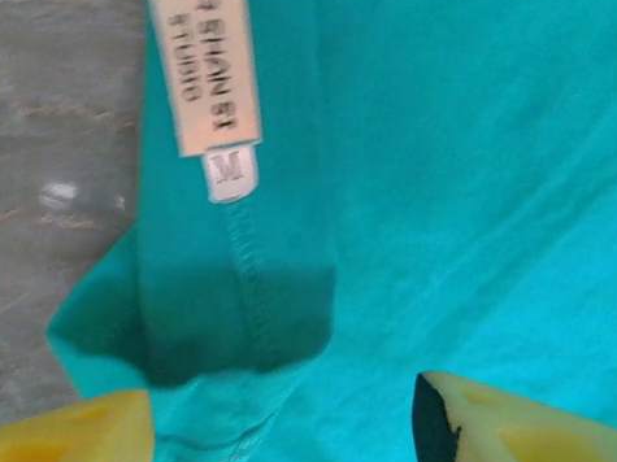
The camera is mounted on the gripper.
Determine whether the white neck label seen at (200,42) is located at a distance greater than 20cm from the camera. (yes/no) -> No
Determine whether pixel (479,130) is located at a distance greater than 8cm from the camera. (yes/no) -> Yes
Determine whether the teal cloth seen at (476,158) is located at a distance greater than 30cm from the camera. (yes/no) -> No
